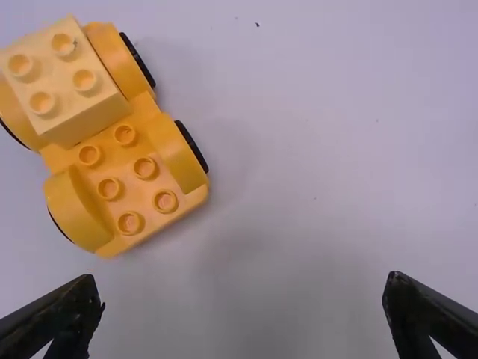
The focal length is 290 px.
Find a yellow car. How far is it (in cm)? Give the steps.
Pixel: (157, 176)
Opposite edges: (36, 32), (154, 233)
Size in the image = sqrt((154 - 36)**2 + (233 - 32)**2) = 233 px
True size ~ 8.6 cm
Distance from the camera = focal length * true size / size in the image = 290 * 8.6 / 233 = 10.7 cm
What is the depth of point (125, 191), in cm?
11.6
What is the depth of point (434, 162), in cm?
14.6
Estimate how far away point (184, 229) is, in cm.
13.5
